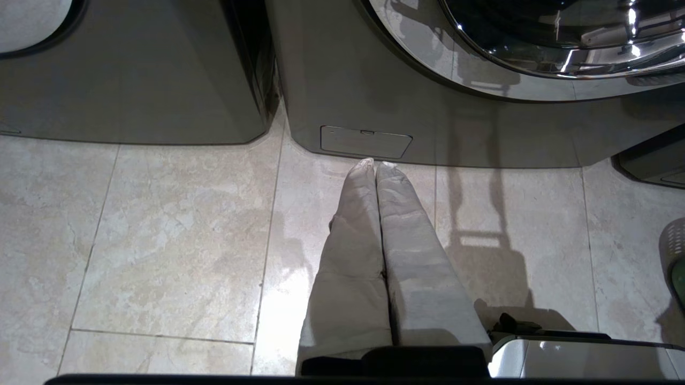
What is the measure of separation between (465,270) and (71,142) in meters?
0.852

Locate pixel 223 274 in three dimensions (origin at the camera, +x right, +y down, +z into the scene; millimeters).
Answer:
(-234, 156, 682)

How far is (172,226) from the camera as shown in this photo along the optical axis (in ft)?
2.288

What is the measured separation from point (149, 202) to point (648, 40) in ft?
2.677

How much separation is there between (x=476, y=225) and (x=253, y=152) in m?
0.498

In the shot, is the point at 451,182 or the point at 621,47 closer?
the point at 621,47

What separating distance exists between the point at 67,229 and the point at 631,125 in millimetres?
1040

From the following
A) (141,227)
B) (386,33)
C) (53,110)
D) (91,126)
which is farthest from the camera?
(141,227)

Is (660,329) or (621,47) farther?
(660,329)

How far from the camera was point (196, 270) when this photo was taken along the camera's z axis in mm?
680

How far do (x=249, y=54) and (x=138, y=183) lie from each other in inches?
15.05

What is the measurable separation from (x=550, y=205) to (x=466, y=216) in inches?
7.53

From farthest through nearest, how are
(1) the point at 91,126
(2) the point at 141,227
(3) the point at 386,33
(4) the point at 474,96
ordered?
(2) the point at 141,227 > (1) the point at 91,126 > (4) the point at 474,96 > (3) the point at 386,33

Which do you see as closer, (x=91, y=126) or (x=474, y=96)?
(x=474, y=96)

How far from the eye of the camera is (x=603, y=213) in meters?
0.757

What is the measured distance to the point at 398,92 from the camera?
0.487m

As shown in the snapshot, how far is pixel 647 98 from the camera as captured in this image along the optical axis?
484 millimetres

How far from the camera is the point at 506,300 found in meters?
0.696

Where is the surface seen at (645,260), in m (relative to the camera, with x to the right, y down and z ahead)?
(0.639, 0.138, 0.733)

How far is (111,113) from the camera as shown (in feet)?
1.948

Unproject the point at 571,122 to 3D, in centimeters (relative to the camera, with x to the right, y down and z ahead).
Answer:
(35.8, -11.3, 54.6)

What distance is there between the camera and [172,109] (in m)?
0.580

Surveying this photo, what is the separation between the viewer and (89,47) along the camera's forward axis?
42.9cm
